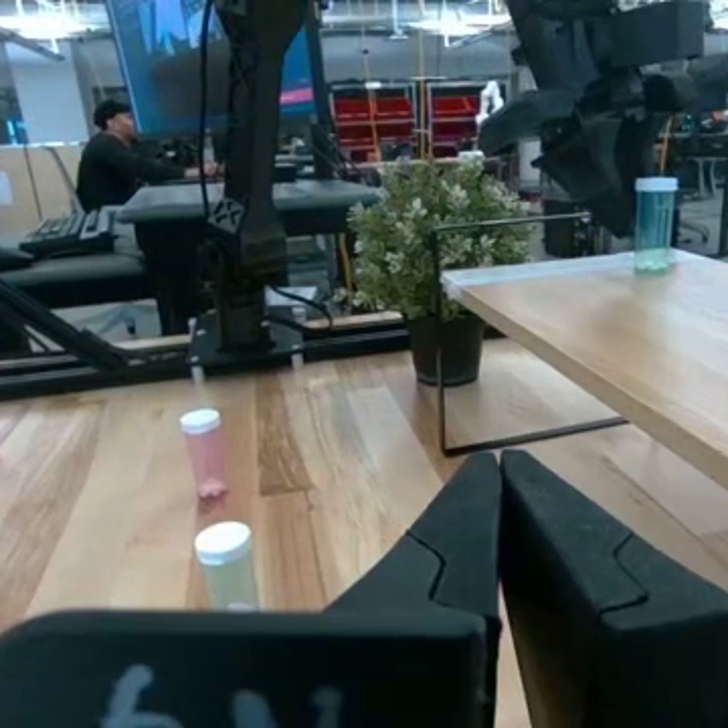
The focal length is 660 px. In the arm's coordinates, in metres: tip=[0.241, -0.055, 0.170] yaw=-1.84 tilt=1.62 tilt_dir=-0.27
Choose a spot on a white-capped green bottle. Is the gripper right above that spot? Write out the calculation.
White-capped green bottle: pixel (652, 219)
Going straight down, the gripper lands: below the image
Gap right in the image: about 0.132 m
Gap up in the image: about 0.352 m
Image right, in the arm's axes = (cos(yaw), sin(yaw)) = (cos(-1.84), sin(-1.84)) = (-0.266, -0.964)
Image up, in the arm's axes = (-sin(yaw), cos(yaw)) = (0.964, -0.266)
Move = gap right * image right + gap up * image up = 0.132 * (-0.266, -0.964) + 0.352 * (0.964, -0.266) = (0.304, -0.221) m
Goal = tip + move = (0.241, -0.055) + (0.304, -0.221) = (0.545, -0.276) m
Length of the move = sqrt(0.304^2 + (-0.221)^2) = 0.376 m
Lined up (within 0.02 m)? 0.376 >= 0.02, so no
